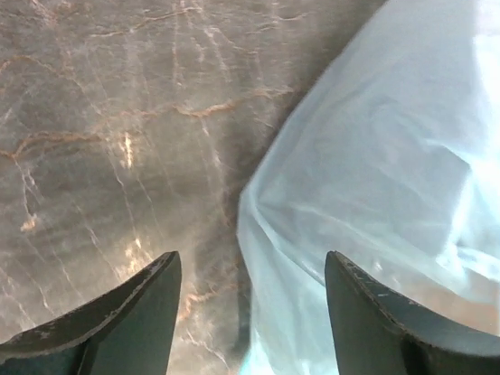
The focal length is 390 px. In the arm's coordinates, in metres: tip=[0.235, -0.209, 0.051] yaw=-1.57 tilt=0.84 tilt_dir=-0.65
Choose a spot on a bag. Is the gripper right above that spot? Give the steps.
Bag: pixel (429, 174)
Spot straight below the gripper: (198, 231)
Gap right in the picture ≈ 0.048 m
Gap up in the picture ≈ 0.034 m
Picture right, in the arm's axes = (cos(yaw), sin(yaw)) = (cos(-1.57), sin(-1.57)) = (0.001, -1.000)
Picture up, in the arm's axes = (-sin(yaw), cos(yaw)) = (1.000, 0.001)
Move = gap right × picture right + gap up × picture up = 0.048 × (0.001, -1.000) + 0.034 × (1.000, 0.001) = (0.034, -0.048) m
Target = tip + move = (0.235, -0.209) + (0.034, -0.048) = (0.269, -0.257) m
Length of the move = √(0.034² + (-0.048)²) = 0.059 m
Lined up (within 0.02 m)? 0.059 ≥ 0.02, so no
